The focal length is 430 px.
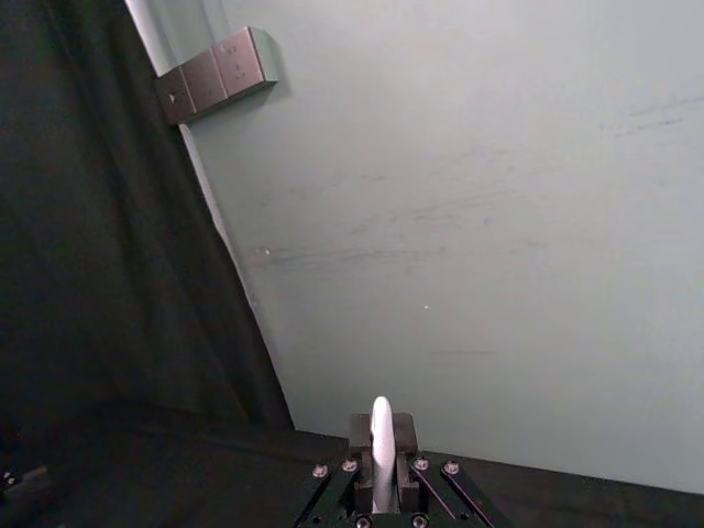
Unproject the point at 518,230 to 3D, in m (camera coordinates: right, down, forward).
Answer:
(0.249, -0.051, 0.643)

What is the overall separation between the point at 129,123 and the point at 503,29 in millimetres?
680

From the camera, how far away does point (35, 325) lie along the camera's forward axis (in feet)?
2.51

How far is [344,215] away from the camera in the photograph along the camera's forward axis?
2.559ft

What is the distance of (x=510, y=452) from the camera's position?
31.23 inches

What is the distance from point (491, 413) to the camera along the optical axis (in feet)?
2.57

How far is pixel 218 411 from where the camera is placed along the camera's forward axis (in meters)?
0.97

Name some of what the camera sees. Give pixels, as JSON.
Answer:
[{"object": "white handle", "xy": [382, 451]}]

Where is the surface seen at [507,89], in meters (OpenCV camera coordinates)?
(0.211, -0.237, 0.583)

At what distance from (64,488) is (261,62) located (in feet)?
2.30

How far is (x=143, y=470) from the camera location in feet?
1.92

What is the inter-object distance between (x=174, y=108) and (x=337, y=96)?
34.3 centimetres

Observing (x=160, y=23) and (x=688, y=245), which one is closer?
(x=688, y=245)

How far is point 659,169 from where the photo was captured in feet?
1.76

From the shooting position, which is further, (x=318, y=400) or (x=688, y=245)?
(x=318, y=400)

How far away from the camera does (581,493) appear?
0.37 metres

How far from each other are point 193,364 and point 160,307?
0.15 m

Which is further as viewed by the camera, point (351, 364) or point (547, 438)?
point (351, 364)
